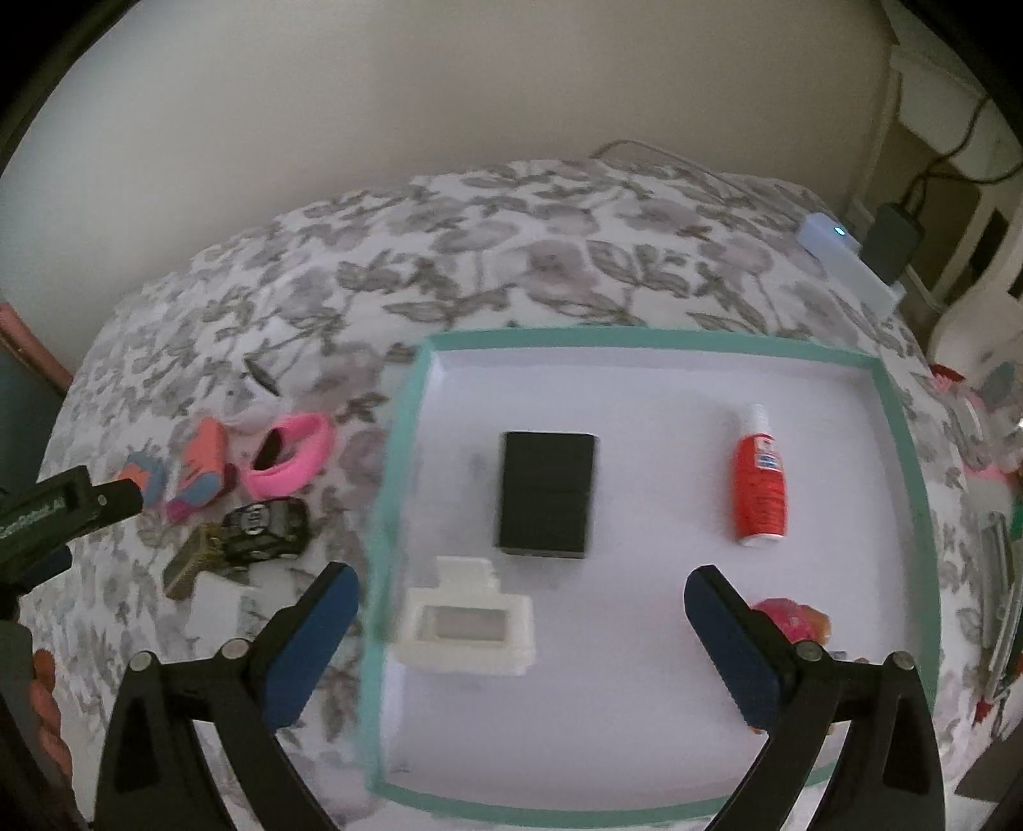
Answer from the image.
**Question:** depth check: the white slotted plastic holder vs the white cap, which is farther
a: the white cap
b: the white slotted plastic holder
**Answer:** a

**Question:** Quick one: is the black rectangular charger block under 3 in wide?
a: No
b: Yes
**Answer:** b

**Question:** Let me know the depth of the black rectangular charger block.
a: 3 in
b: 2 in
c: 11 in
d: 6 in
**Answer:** d

